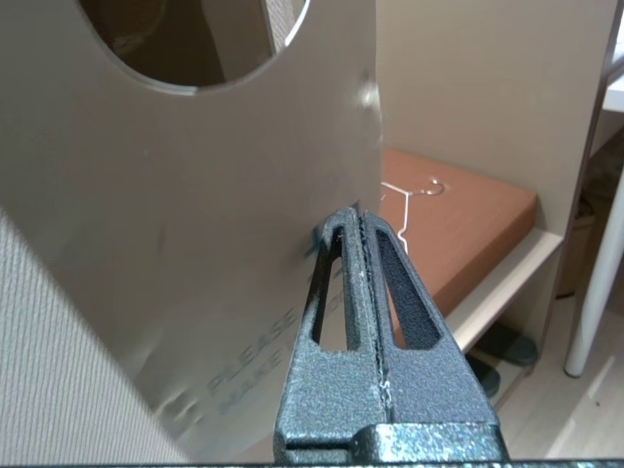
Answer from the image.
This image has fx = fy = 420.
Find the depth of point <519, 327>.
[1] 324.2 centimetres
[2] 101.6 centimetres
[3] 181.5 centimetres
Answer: [2] 101.6 centimetres
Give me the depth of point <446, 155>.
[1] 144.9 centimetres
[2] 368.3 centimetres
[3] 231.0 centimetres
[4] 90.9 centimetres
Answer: [4] 90.9 centimetres
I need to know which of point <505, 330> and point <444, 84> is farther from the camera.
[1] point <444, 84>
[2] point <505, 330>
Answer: [2] point <505, 330>
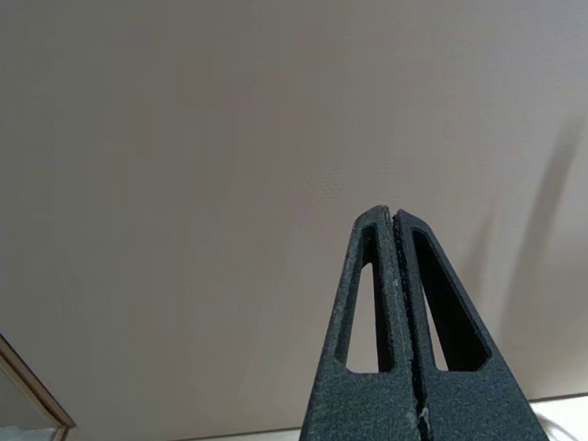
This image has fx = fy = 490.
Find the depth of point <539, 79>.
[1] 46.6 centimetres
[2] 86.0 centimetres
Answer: [1] 46.6 centimetres
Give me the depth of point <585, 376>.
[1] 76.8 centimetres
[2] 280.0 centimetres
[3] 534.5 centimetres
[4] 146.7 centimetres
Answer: [1] 76.8 centimetres
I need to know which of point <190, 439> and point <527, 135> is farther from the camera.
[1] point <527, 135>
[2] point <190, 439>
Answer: [2] point <190, 439>
